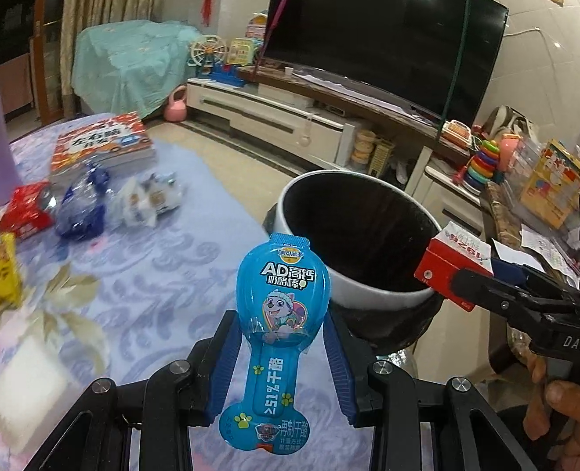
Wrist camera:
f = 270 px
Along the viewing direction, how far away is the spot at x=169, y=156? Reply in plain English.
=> Looks like 36.0 centimetres.
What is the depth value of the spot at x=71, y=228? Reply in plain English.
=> About 20.3 centimetres from the camera.
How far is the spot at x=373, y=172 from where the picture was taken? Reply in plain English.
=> About 121.0 centimetres from the camera.
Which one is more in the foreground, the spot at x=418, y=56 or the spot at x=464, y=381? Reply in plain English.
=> The spot at x=464, y=381 is closer to the camera.
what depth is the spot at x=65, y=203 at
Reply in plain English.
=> Its depth is about 19.4 centimetres.
